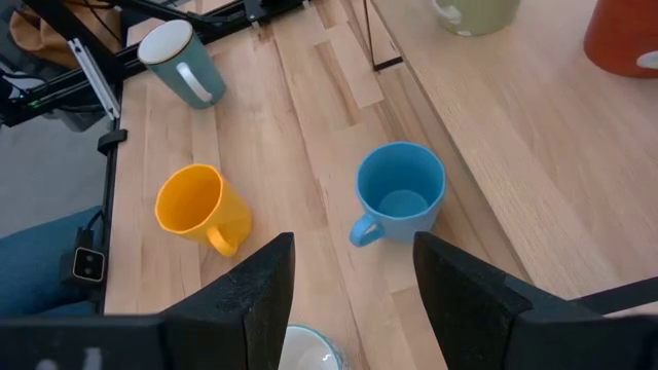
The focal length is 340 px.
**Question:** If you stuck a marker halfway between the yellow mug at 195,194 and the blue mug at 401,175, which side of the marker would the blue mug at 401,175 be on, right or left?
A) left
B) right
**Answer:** B) right

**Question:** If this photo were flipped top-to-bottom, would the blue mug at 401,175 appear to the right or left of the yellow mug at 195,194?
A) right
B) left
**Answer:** A) right

